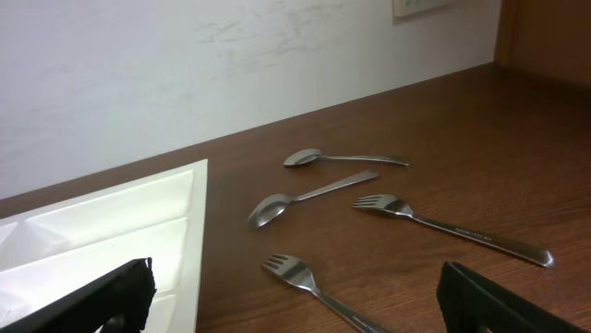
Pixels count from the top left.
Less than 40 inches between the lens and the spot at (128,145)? yes
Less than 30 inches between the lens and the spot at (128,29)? yes
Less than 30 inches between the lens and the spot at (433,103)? yes
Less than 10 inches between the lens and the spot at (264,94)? no
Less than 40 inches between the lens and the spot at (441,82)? yes
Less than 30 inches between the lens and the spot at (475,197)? yes
